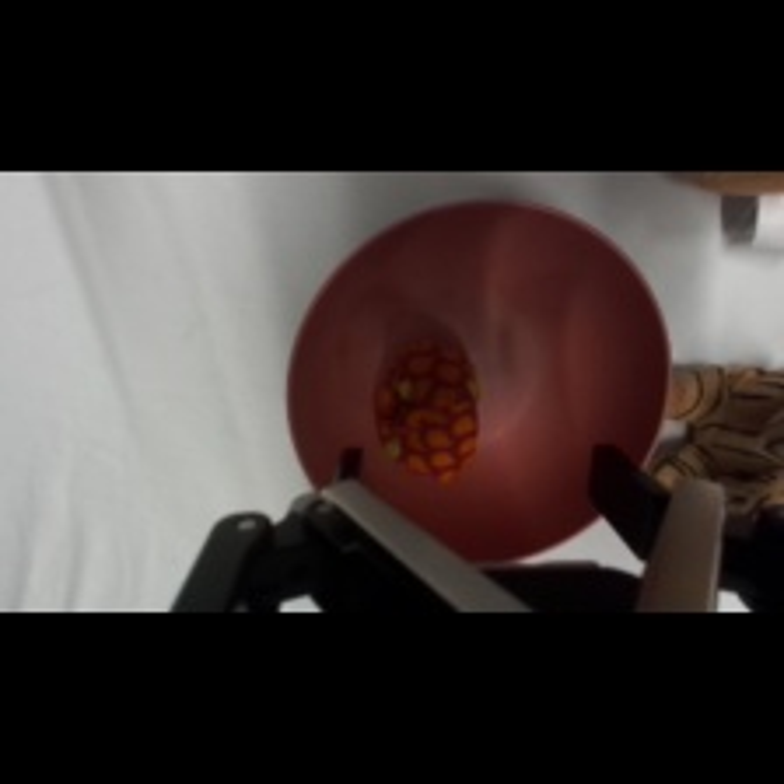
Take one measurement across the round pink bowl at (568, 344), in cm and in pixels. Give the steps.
Real size ≈ 17.4 cm
Opposite edges: (323, 292), (650, 452)
Size in the image = √((650 - 323)² + (452 - 292)²) = 364 px
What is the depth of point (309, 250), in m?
0.230
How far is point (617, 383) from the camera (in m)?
0.216
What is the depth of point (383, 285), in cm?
21.9
